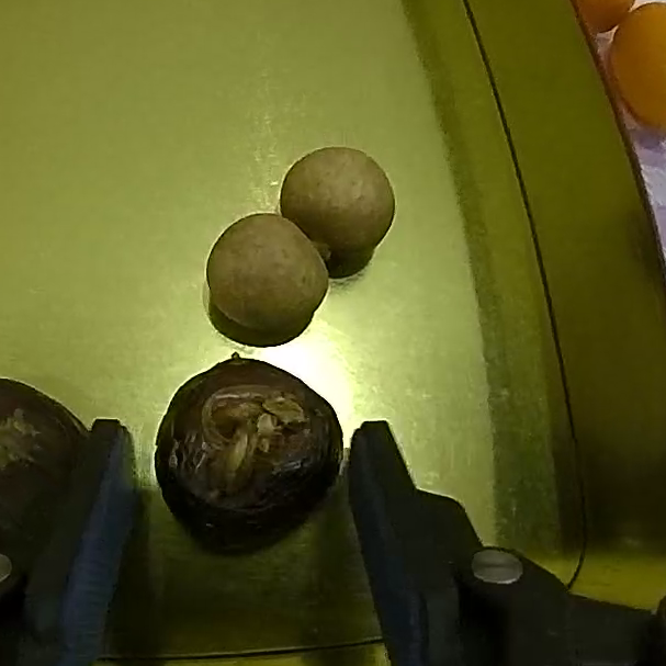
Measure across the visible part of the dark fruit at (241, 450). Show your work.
Real span ~ 3.3 cm
Edge pixels: (179, 388), (306, 515)
Span in the image = sqrt((306 - 179)**2 + (515 - 388)**2) = 180 px
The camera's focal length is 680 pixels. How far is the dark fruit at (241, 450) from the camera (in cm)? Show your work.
Distance = focal length * real span / span in the image = 680 * 3.3 / 180 = 12.5 cm
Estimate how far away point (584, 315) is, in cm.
13.5
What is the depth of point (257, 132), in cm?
16.6
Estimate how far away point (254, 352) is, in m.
0.146
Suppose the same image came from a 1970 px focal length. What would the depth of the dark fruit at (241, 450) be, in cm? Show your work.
Distance = focal length * real span / span in the image = 1970 * 3.3 / 180 = 36.1 cm
